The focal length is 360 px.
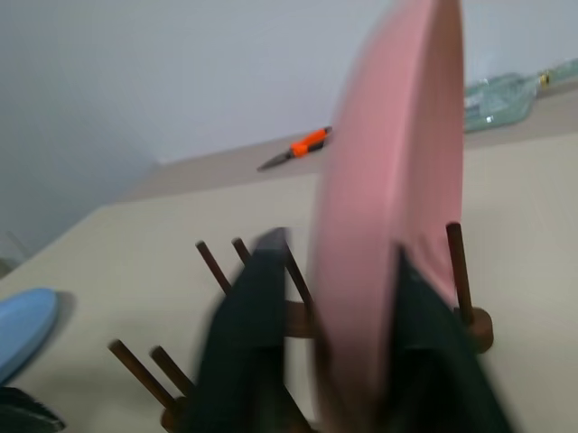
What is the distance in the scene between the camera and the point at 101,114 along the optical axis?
86.9 cm

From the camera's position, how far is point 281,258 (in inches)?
3.02

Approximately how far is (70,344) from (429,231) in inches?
16.16

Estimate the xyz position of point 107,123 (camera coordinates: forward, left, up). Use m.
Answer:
(0.878, 0.438, 0.231)

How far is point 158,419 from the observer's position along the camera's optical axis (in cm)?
26.7

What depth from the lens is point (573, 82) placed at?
48.4 centimetres

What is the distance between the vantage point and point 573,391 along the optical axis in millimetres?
190

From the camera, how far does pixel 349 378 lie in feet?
0.215

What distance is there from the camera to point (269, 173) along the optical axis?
62.6 centimetres

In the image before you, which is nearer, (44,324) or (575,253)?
(575,253)

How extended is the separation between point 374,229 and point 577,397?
206 millimetres

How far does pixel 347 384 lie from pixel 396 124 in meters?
0.051

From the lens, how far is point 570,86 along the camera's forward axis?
484 mm

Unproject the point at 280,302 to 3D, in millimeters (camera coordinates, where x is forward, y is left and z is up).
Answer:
(64, 1, -16)

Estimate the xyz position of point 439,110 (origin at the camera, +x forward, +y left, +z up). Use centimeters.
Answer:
(15.3, -6.7, 4.6)

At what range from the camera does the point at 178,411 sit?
0.226 metres

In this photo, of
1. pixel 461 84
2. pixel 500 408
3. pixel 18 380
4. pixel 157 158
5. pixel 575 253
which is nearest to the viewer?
pixel 500 408

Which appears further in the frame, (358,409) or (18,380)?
(18,380)

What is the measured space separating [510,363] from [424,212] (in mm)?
128

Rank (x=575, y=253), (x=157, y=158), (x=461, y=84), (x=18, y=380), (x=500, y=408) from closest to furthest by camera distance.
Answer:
(x=500, y=408) → (x=461, y=84) → (x=575, y=253) → (x=18, y=380) → (x=157, y=158)

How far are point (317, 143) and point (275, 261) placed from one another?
57.9cm
